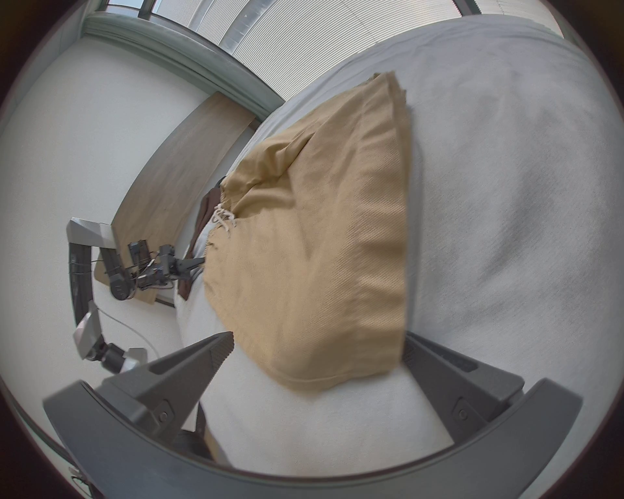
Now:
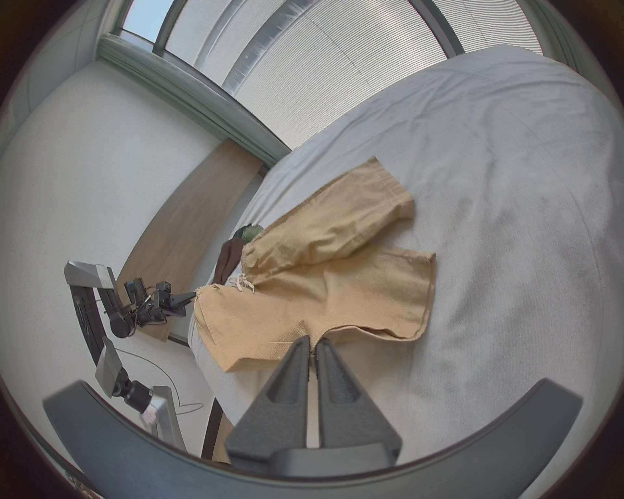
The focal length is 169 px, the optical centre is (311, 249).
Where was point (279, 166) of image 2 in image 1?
[270, 116]
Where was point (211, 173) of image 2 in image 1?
[197, 127]
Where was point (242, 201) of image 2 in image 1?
[231, 156]
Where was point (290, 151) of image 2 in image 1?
[284, 102]
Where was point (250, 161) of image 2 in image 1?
[241, 113]
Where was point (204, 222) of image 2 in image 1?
[190, 178]
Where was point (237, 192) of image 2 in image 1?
[226, 146]
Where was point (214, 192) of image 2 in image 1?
[200, 146]
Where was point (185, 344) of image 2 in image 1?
[171, 305]
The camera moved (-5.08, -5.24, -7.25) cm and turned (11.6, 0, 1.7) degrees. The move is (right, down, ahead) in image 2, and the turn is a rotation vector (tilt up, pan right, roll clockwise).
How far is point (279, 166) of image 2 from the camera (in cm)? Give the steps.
Same point in image 1: (270, 116)
Lens distortion: too large to triangulate
Depth ≈ 117.8 cm
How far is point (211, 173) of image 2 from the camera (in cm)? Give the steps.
Same point in image 1: (197, 127)
Lens distortion: too large to triangulate
Depth ≈ 104.9 cm
